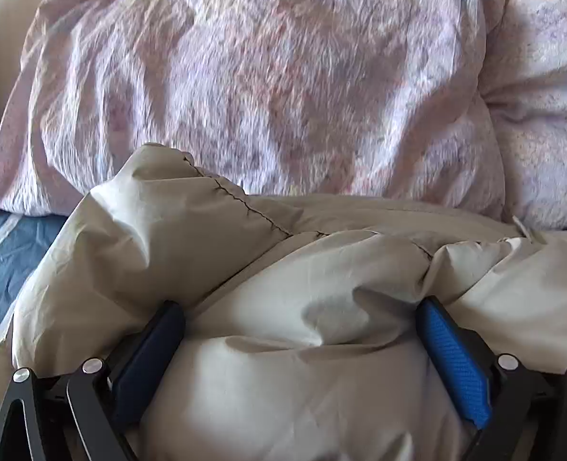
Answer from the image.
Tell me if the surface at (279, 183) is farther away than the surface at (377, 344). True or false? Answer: true
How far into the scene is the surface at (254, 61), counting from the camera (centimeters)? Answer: 17.4cm
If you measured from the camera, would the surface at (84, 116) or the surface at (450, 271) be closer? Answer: the surface at (450, 271)
